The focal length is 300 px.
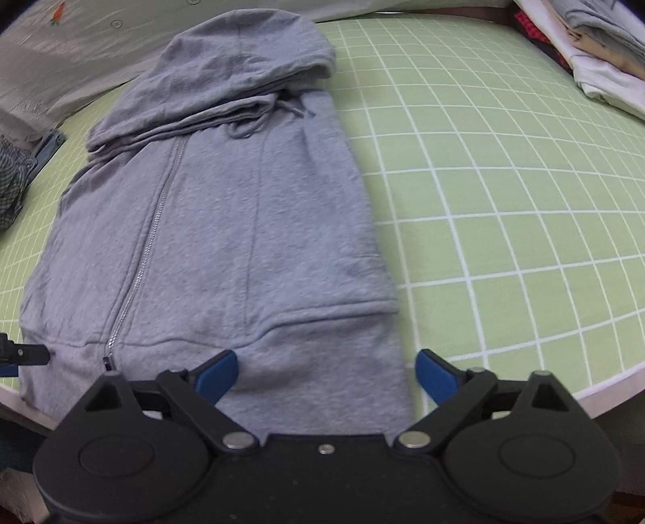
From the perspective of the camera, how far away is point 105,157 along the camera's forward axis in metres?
0.27

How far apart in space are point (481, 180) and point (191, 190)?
9.32 inches

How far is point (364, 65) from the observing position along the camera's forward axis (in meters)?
0.30

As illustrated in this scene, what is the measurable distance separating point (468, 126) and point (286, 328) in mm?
241

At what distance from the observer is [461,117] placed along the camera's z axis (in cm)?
23.9

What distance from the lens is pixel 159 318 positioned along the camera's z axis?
17.6 cm

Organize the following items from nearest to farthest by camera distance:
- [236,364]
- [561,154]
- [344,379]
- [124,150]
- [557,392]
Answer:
[557,392] → [236,364] → [344,379] → [561,154] → [124,150]

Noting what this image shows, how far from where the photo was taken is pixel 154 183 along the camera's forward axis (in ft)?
0.80

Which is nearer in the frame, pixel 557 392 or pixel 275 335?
pixel 557 392

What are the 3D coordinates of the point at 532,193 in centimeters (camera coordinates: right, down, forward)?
(16.2, -7.0, 19.2)

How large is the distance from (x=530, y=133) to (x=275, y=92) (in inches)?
10.33

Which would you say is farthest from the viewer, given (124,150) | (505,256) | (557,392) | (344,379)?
(124,150)

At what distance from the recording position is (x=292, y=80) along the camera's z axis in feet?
0.83

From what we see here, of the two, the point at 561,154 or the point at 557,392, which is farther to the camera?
the point at 561,154

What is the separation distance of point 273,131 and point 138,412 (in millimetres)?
255

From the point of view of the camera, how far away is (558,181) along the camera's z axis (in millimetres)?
195

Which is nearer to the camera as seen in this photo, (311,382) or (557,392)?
(557,392)

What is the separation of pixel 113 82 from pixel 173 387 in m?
0.80

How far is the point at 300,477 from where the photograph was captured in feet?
0.15

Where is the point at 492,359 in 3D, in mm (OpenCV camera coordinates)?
(92, 45, 148)

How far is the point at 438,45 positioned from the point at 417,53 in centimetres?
6.1

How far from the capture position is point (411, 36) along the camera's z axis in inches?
13.76

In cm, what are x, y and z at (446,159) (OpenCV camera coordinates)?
(9.4, -9.8, 21.5)
